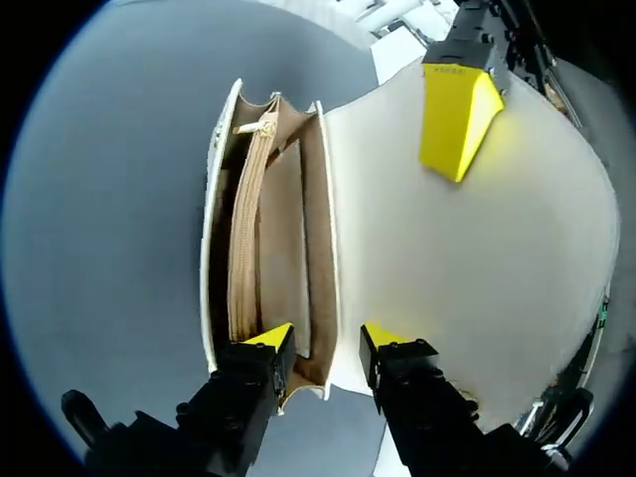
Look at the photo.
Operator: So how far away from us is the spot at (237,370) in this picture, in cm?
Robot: 6.7 cm
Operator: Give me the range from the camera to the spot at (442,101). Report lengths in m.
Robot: 0.052 m
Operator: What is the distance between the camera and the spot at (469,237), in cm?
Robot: 6.2 cm
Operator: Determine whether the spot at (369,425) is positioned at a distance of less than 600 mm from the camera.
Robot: yep
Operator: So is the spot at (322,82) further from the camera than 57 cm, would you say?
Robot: nope
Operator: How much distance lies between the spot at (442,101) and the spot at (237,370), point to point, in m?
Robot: 0.125 m
